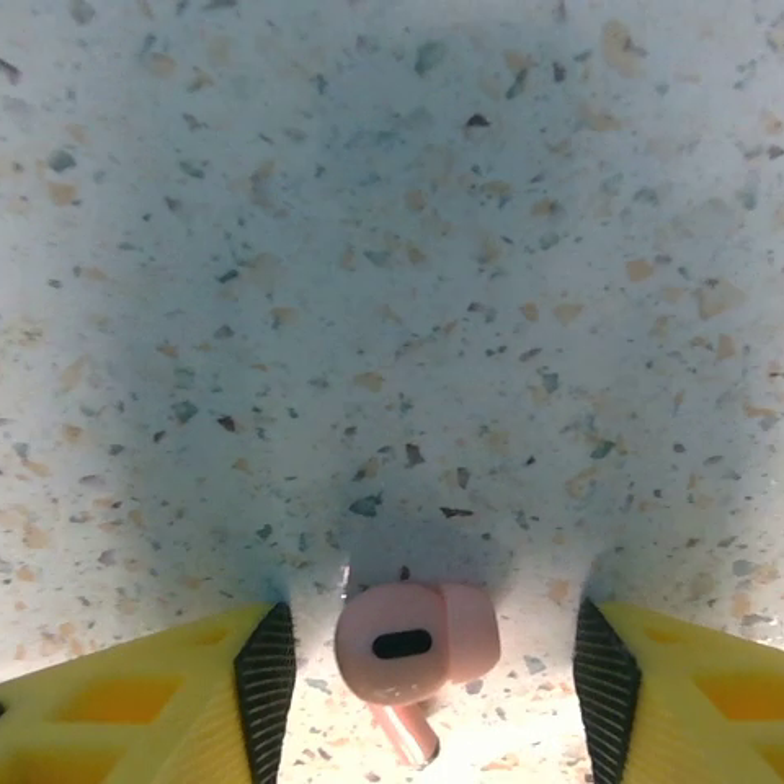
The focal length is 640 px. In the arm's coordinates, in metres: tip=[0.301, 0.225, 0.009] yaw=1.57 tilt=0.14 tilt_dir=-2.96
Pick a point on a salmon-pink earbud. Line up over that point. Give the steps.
Salmon-pink earbud: pixel (409, 629)
Going straight down, the gripper lands at: (433, 636)
Gap right in the image: about -0.002 m
Gap up in the image: about 0.008 m
Image right, in the arm's axes = (cos(yaw), sin(yaw)) = (cos(1.57), sin(1.57)) = (0.001, 1.000)
Image up, in the arm's axes = (-sin(yaw), cos(yaw)) = (-1.000, 0.001)
Move = gap right * image right + gap up * image up = -0.002 * (0.001, 1.000) + 0.008 * (-1.000, 0.001) = (-0.008, -0.002) m
New position = tip + move = (0.301, 0.225) + (-0.008, -0.002) = (0.293, 0.223) m
Length of the move = sqrt((-0.008)^2 + (-0.002)^2) = 0.008 m
Lined up before the move (within 0.02 m)? 0.008 < 0.02, so yes
